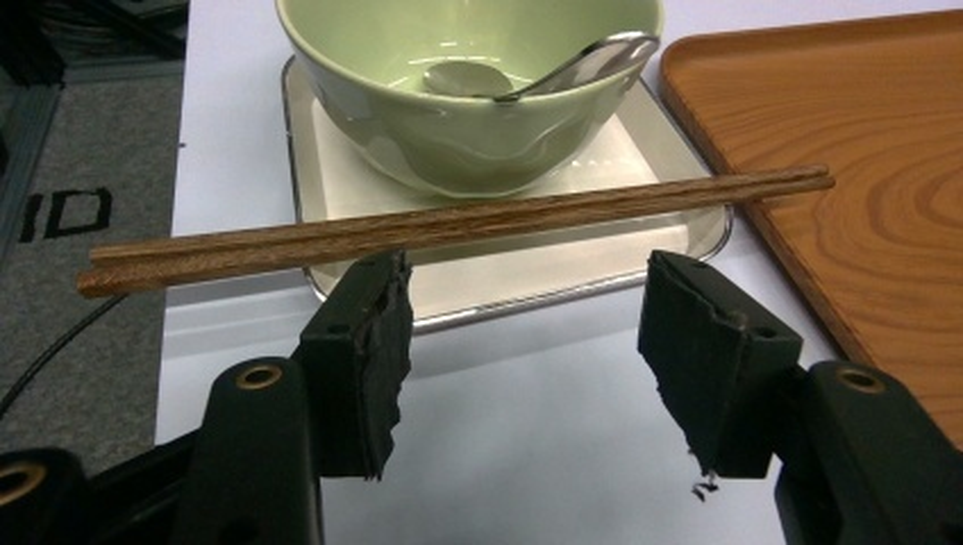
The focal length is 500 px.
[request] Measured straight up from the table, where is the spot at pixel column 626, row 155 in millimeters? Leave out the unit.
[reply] 0
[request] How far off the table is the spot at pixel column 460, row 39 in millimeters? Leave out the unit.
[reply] 23
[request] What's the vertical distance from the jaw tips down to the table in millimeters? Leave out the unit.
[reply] 54
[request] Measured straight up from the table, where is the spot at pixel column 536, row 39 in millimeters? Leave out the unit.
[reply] 29
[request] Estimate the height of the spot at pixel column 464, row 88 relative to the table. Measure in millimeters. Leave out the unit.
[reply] 18
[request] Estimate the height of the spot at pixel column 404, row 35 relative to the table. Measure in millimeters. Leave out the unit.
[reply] 29
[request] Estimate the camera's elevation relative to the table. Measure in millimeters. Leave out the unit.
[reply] 147
